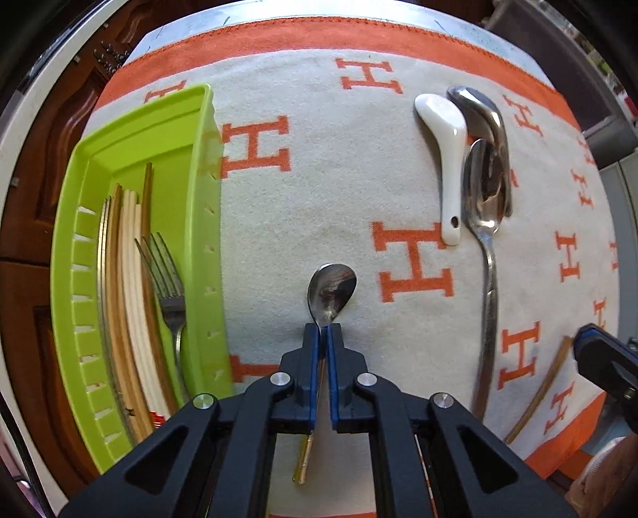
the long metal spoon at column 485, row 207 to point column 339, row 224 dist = 91 mm.
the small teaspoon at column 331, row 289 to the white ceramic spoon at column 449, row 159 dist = 107 mm.
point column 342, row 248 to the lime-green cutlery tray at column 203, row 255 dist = 71 mm.
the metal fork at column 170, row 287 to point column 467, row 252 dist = 180 mm.
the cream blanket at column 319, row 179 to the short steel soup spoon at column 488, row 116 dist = 136 mm.
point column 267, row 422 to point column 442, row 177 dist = 159 mm.
